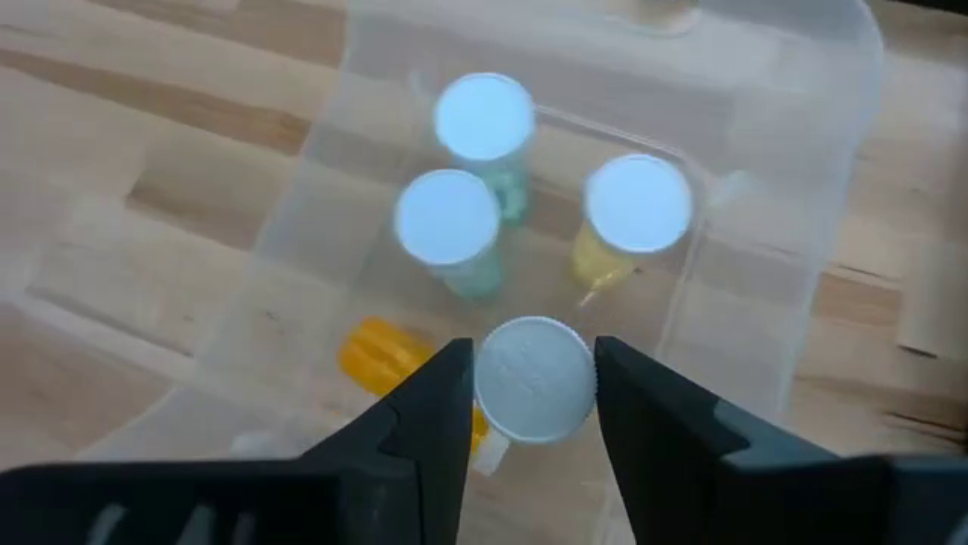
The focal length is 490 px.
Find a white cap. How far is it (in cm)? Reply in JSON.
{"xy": [637, 189], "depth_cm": 12.7}
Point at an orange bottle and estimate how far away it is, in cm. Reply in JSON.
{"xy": [381, 353], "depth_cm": 17.1}
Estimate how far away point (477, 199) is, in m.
0.13
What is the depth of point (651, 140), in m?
0.20
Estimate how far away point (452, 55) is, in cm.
21.3
